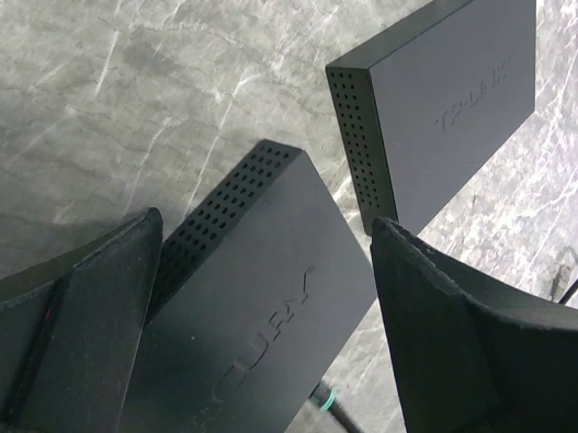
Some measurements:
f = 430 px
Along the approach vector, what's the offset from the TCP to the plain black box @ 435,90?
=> 82 millimetres.
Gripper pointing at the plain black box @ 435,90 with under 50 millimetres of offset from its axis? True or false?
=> False.
